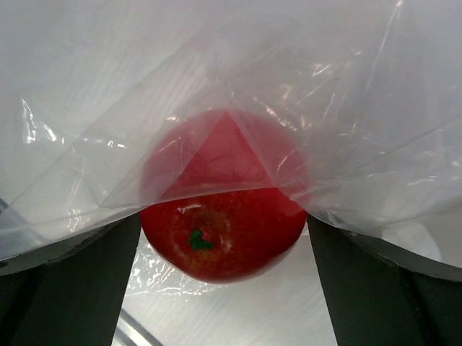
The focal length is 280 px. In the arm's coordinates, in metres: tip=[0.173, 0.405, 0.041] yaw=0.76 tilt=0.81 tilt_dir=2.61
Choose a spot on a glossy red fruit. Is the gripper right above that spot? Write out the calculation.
Glossy red fruit: at (221, 237)
Going straight down, the gripper lands at: (223, 213)
Gap right in the image ≈ 0.009 m
Gap up in the image ≈ -0.002 m
Image right, in the arm's axes = (cos(yaw), sin(yaw)) = (cos(0.76), sin(0.76)) = (0.725, 0.689)
Image up, in the arm's axes = (-sin(yaw), cos(yaw)) = (-0.689, 0.725)
Move = gap right * image right + gap up * image up = 0.009 * (0.725, 0.689) + (-0.002) * (-0.689, 0.725) = (0.008, 0.005) m
New position = tip + move = (0.173, 0.405) + (0.008, 0.005) = (0.181, 0.410) m
Length of the move = sqrt(0.008^2 + 0.005^2) = 0.009 m
Lined up (within 0.02 m)? 0.009 < 0.02, so yes
